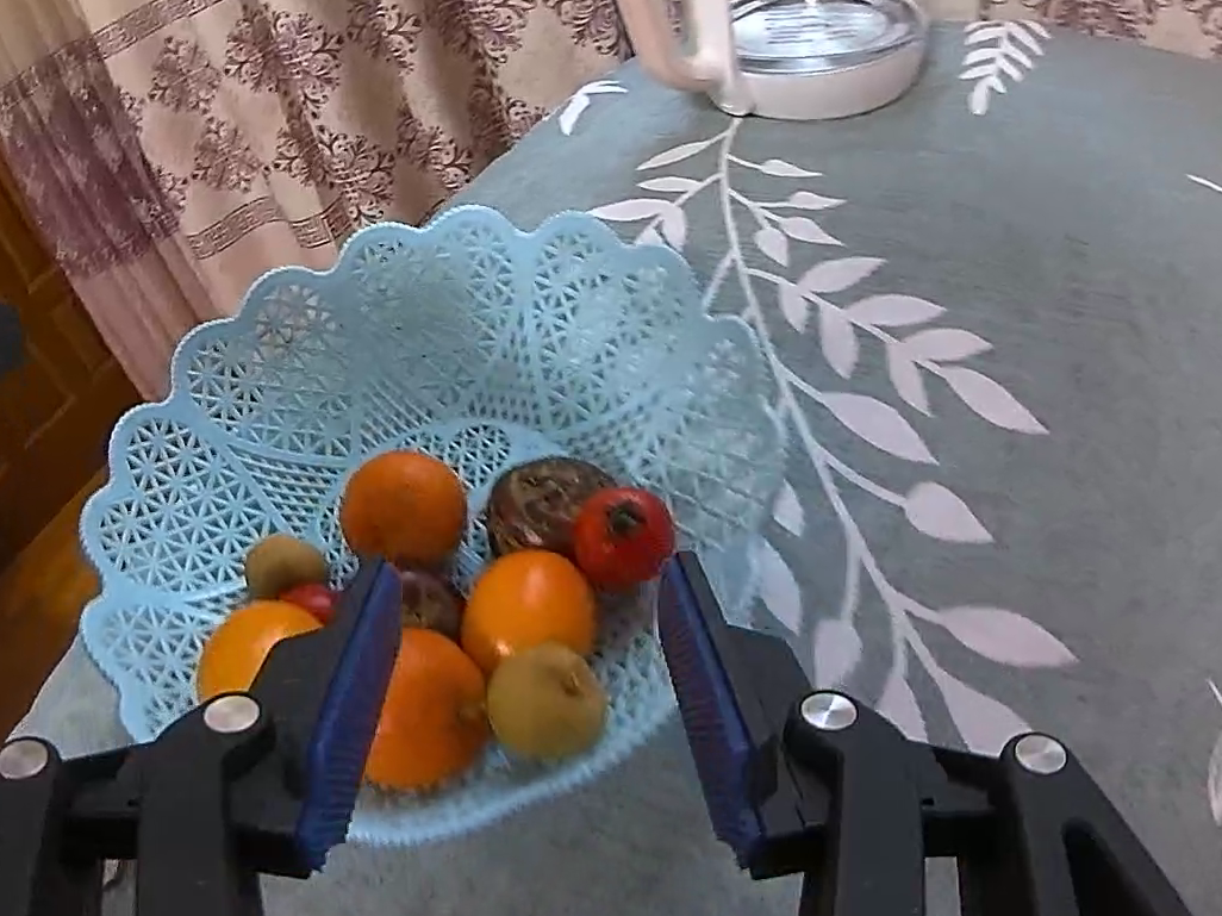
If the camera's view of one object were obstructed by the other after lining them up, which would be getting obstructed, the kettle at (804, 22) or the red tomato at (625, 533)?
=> the kettle
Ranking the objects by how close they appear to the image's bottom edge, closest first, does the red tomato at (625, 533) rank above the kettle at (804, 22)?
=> yes
